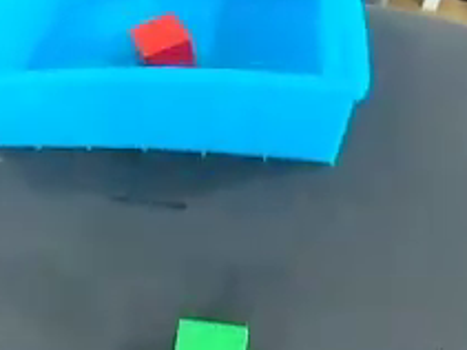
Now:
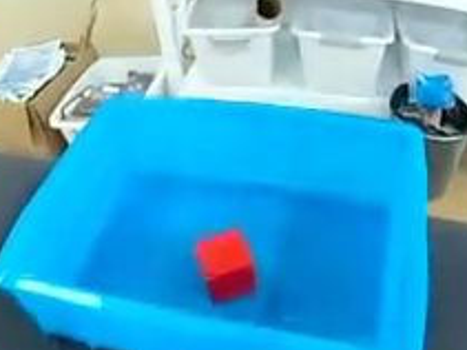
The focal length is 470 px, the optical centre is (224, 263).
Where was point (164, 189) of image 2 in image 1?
[94, 1]
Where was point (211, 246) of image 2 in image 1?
[147, 30]
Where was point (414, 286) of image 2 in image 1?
[354, 28]
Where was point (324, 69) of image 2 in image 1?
out of view
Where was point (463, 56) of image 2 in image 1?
out of view
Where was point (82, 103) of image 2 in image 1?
out of view
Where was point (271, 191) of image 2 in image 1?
out of view
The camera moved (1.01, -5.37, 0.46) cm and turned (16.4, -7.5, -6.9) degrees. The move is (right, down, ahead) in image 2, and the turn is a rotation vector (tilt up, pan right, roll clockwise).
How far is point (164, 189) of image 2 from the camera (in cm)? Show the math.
Same point in image 1: (94, 1)
Lens distortion: too large to triangulate
Depth ≈ 35.3 cm
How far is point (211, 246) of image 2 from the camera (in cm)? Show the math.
Same point in image 1: (147, 30)
Lens distortion: too large to triangulate
Depth ≈ 27.8 cm
